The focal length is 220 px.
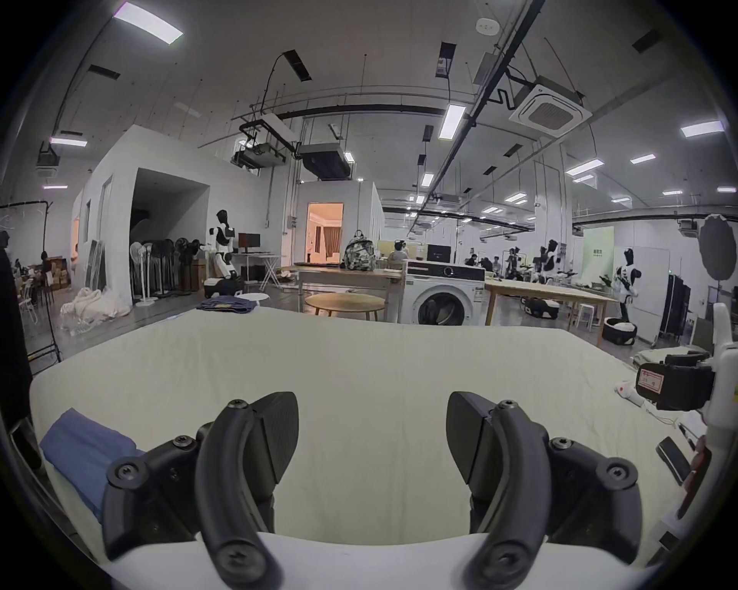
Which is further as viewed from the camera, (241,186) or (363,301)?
(241,186)

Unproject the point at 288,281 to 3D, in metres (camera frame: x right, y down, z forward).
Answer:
(-2.204, -0.378, 5.701)

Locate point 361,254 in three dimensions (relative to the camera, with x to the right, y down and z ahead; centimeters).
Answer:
(-6.2, -33.0, 171.5)

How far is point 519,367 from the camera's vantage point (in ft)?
1.90

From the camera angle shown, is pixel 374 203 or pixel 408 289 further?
pixel 374 203

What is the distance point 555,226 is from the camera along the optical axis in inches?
186.79

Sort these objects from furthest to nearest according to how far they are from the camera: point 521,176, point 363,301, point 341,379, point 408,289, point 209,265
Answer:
1. point 521,176
2. point 209,265
3. point 363,301
4. point 408,289
5. point 341,379

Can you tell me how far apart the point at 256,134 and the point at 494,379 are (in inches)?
247.96

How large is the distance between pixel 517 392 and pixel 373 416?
38.5 centimetres

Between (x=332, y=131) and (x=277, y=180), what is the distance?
9.048ft

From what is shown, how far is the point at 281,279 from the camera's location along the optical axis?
18.642 feet

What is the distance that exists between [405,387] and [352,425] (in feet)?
0.61

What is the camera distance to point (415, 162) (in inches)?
302.60

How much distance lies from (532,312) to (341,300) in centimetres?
377.1

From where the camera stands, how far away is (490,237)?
7530 mm

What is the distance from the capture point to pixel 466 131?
3.35m

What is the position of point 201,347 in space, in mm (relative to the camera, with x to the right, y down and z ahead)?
(-519, 160, 539)

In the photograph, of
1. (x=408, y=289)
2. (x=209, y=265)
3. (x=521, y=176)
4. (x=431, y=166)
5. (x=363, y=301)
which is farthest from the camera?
(x=431, y=166)

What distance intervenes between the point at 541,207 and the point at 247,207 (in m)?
8.59

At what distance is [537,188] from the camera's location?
5.00 metres

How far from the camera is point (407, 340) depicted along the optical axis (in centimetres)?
81.3

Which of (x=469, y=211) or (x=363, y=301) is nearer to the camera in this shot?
(x=363, y=301)

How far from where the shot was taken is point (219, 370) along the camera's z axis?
17.79 inches
